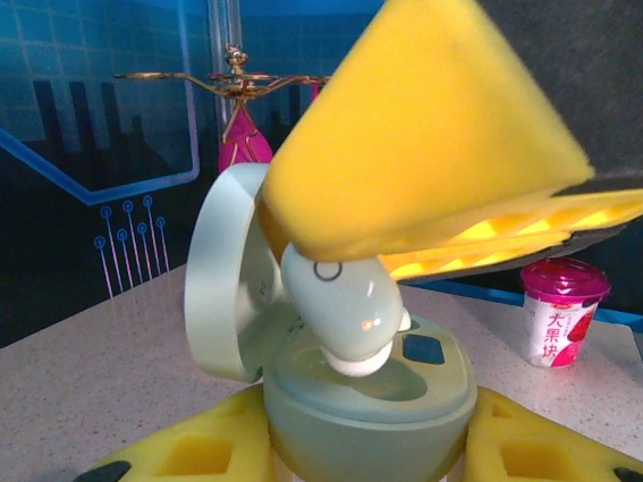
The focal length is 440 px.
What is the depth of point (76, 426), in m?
0.398
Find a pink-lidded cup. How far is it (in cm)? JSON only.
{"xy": [565, 288], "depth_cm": 46.0}
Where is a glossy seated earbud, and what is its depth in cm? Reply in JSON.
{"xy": [348, 303], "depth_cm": 6.1}
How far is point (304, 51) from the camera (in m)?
0.724
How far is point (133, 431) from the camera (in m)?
0.395
